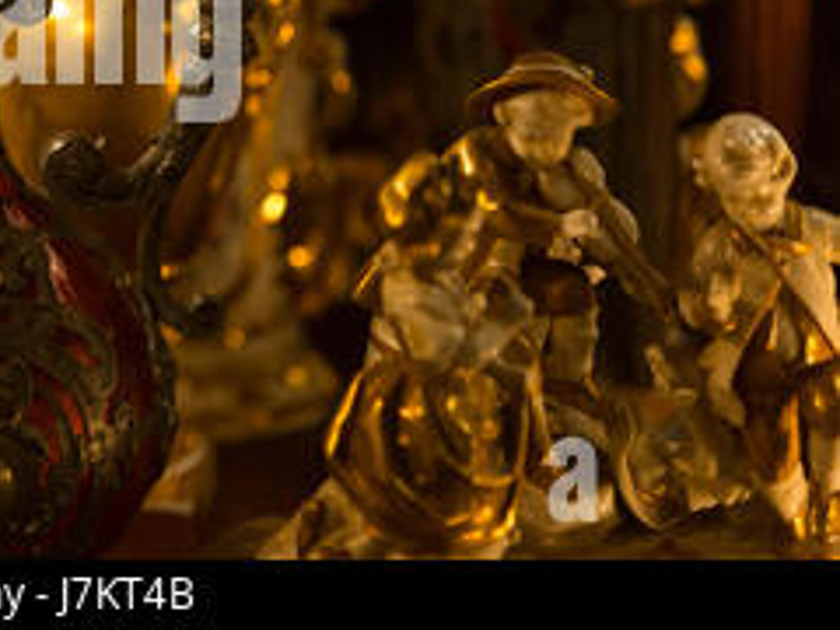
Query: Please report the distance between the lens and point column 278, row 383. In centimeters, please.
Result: 158
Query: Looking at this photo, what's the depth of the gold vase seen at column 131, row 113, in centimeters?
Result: 140
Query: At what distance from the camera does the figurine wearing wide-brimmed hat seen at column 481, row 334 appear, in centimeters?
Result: 123
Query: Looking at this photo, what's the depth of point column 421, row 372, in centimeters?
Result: 124
